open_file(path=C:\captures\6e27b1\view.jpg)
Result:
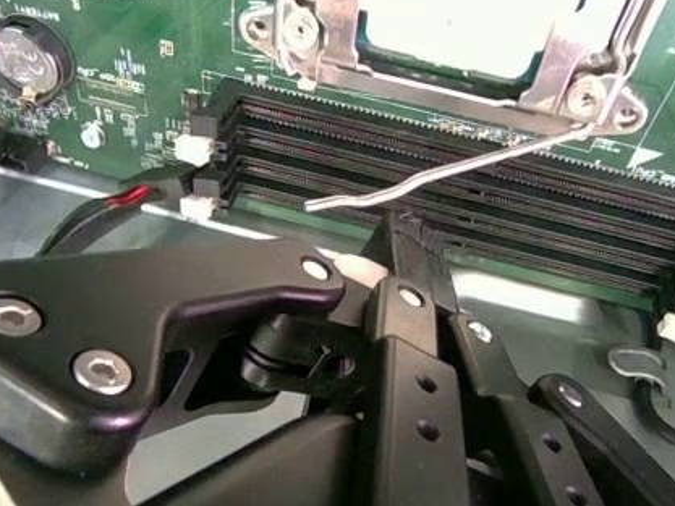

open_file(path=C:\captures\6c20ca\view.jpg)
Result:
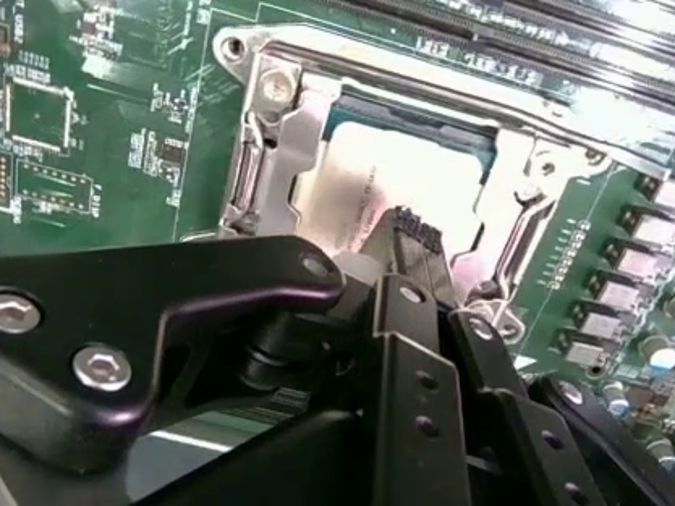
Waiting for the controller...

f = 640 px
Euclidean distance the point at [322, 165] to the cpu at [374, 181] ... 1.4 cm.
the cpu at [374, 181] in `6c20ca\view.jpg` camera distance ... 16.2 cm.
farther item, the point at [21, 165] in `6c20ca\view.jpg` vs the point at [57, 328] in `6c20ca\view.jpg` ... The point at [21, 165] in `6c20ca\view.jpg`.
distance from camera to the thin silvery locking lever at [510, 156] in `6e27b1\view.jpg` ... 16.8 cm.
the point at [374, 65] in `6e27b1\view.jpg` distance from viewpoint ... 15.9 cm.
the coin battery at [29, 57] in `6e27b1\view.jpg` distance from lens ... 18.1 cm.
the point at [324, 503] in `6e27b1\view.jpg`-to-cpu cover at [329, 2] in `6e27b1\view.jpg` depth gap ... 7.7 cm.
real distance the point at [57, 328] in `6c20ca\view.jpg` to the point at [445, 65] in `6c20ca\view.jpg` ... 11.3 cm.
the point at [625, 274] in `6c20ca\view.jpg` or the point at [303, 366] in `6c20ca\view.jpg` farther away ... The point at [625, 274] in `6c20ca\view.jpg`.
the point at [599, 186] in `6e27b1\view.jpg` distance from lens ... 16.8 cm.
